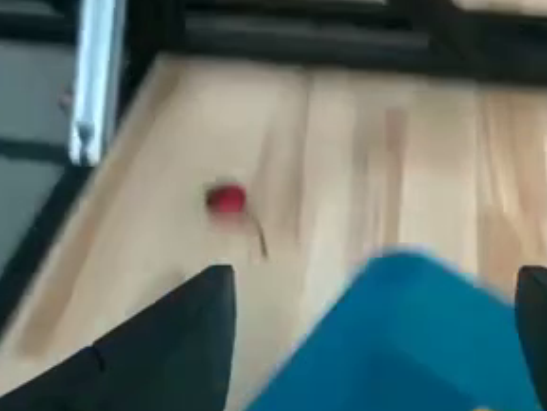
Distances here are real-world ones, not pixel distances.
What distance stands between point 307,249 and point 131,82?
7.48 inches

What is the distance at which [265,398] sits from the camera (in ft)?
0.722

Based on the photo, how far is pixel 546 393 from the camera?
9.2cm

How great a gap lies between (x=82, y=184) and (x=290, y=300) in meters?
0.150

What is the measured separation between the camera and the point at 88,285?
33.2 centimetres

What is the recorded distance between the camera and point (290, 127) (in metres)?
0.400

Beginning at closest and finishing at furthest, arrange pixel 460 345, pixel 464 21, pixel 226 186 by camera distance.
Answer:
1. pixel 460 345
2. pixel 226 186
3. pixel 464 21

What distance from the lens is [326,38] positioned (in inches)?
17.15

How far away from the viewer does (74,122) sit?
0.397 meters

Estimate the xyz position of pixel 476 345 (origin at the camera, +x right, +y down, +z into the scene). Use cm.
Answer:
(8.8, 6.1, 26.1)

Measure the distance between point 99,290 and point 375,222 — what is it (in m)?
0.152

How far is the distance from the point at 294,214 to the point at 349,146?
0.064 m

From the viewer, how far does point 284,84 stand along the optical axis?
42.8 cm

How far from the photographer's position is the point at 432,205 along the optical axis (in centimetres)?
35.0

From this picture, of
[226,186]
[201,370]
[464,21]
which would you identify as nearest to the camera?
[201,370]

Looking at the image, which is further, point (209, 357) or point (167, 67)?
point (167, 67)

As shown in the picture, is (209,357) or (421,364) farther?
(421,364)

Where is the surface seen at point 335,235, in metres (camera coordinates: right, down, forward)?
(0.035, 0.017, 0.341)

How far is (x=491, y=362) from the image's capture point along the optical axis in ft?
0.865

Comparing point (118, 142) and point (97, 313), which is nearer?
point (97, 313)

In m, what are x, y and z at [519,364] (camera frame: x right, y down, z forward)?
(0.104, 0.067, 0.252)

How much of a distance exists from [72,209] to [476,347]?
0.771 feet
